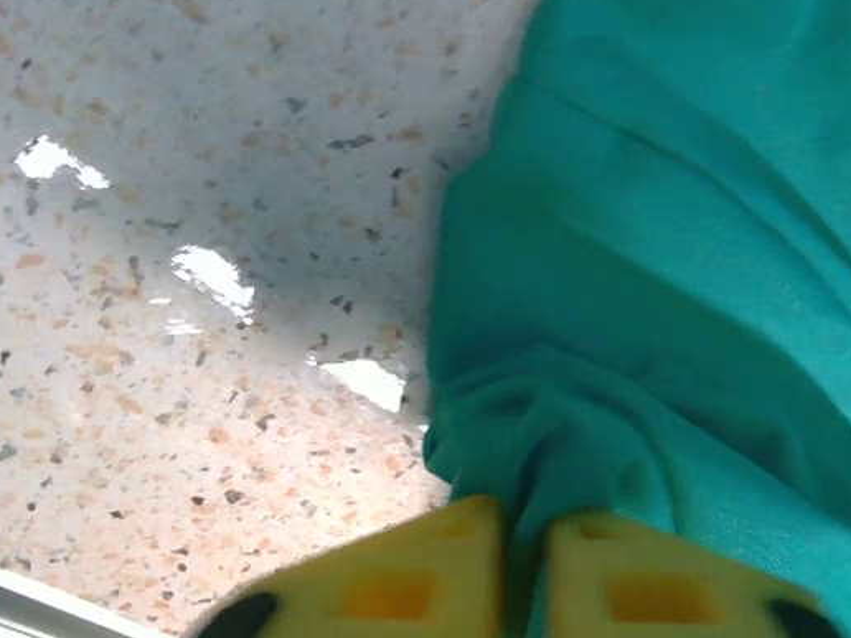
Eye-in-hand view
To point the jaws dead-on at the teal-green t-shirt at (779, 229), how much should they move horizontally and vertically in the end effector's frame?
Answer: 48 mm to the right; 29 mm up
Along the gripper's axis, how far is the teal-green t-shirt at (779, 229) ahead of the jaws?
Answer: 46 mm
